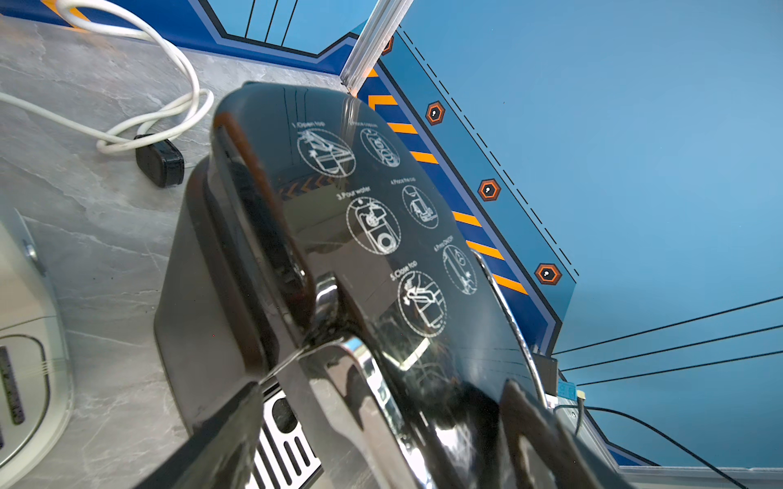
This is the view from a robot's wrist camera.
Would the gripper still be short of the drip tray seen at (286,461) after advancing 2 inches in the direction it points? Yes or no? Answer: yes
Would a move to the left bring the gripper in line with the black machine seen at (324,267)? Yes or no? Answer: yes
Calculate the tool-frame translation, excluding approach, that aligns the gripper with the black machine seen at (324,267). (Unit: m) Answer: 0.018 metres to the left; 0.042 metres up
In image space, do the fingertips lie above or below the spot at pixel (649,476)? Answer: above
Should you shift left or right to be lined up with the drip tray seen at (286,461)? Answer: left
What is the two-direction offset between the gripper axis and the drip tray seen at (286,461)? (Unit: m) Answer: 0.082 metres to the left; 0.176 metres down
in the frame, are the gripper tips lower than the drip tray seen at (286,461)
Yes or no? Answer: no
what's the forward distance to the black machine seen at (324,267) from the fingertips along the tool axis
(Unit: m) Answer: 0.011 metres
